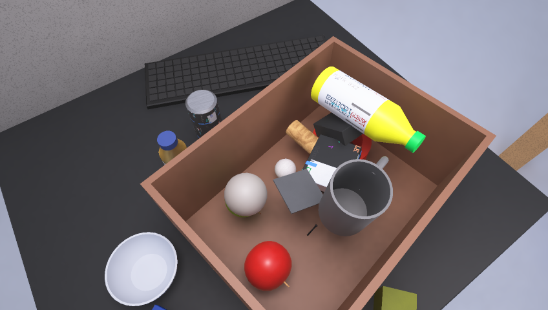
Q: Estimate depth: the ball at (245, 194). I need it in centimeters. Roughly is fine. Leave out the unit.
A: 47
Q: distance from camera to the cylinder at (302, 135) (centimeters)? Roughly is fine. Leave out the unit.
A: 58
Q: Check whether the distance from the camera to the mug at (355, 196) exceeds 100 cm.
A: no
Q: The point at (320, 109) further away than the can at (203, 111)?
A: yes
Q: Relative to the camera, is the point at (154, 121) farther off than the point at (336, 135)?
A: yes
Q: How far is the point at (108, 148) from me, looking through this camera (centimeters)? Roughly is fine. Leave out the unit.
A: 67
